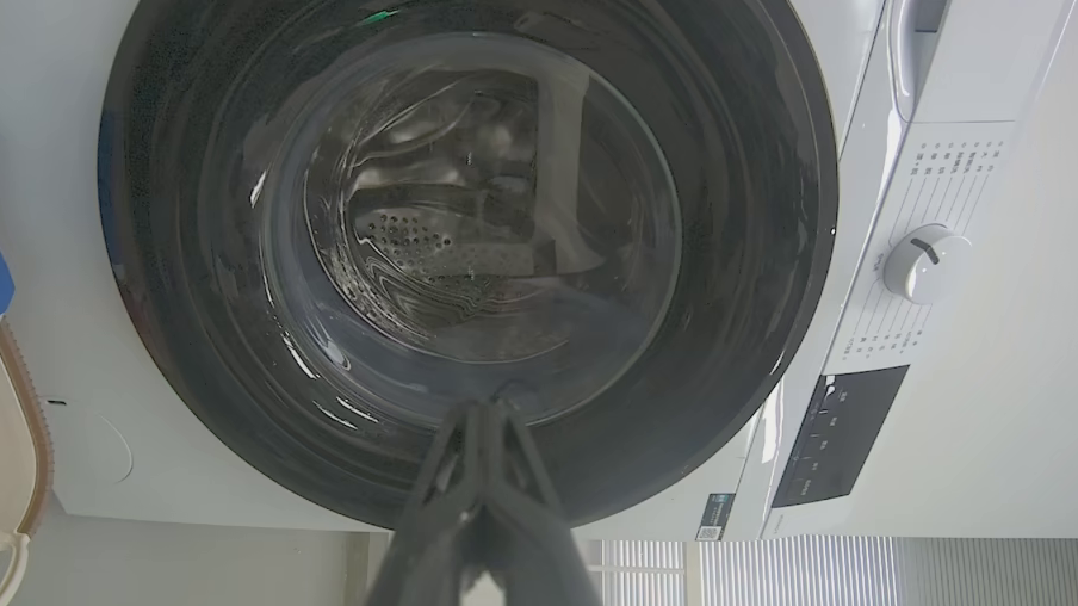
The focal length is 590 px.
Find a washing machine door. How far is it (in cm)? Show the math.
Position in the image: (768, 208)
Endpoints: (109, 249), (831, 249)
Apparent size = 831 - 109 = 722 px
Real size ~ 49.6 cm
Depth = focal length * real size / apparent size = 590 * 49.6 / 722 = 40.5 cm
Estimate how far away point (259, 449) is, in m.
0.49
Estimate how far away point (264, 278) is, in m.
0.45
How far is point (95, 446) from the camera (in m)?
0.57
